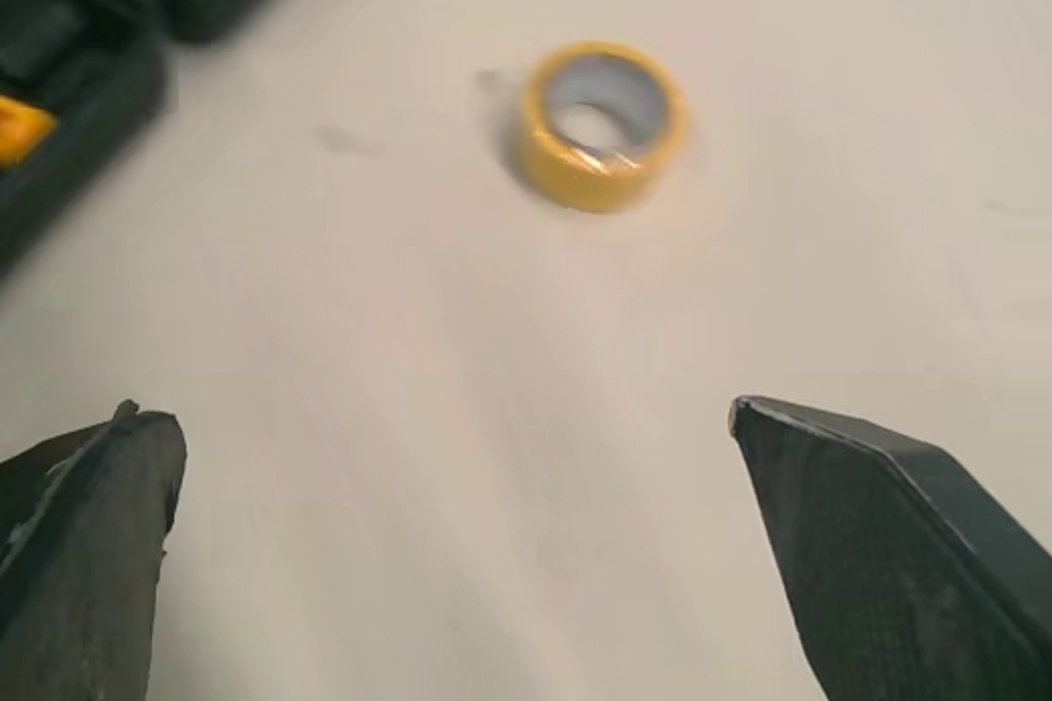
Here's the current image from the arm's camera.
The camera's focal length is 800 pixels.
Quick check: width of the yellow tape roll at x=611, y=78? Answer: 0.044 m
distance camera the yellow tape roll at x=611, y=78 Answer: 0.223 m
